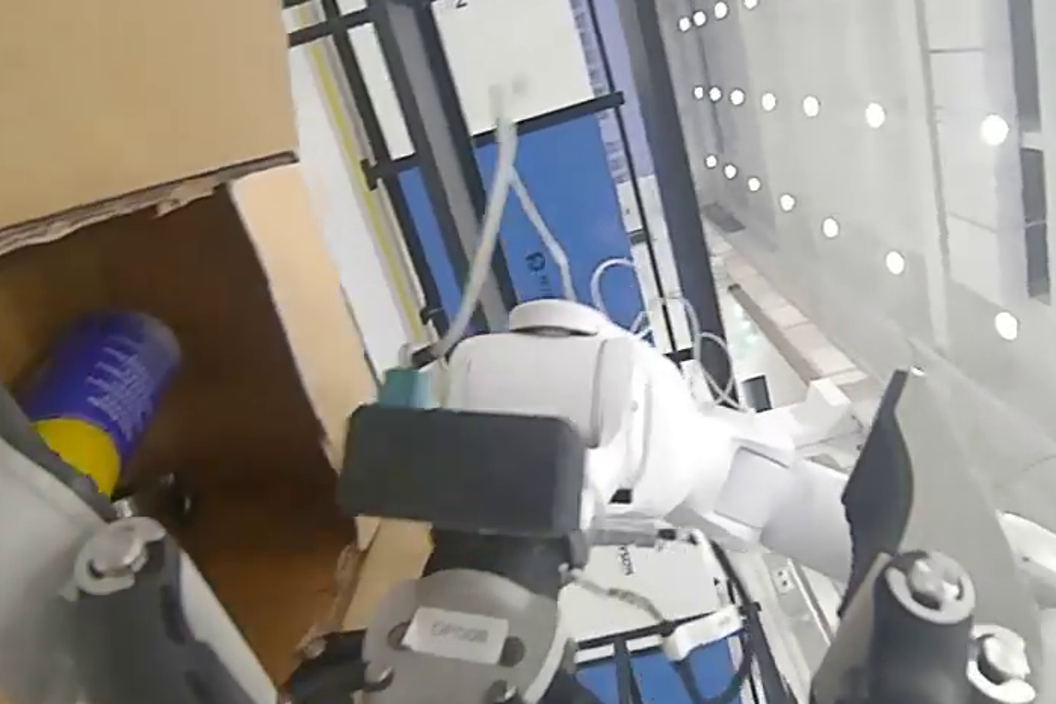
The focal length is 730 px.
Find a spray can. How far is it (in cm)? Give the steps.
Pixel: (108, 370)
Opposite edges: (44, 363), (151, 418)
Size in the image = sqrt((151 - 44)^2 + (418 - 363)^2) = 120 px
Real size: about 6.1 cm
Depth = focal length * real size / size in the image = 730 * 6.1 / 120 = 37.1 cm
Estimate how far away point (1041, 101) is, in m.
4.272
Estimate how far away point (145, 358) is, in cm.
41.4
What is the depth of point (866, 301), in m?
6.323
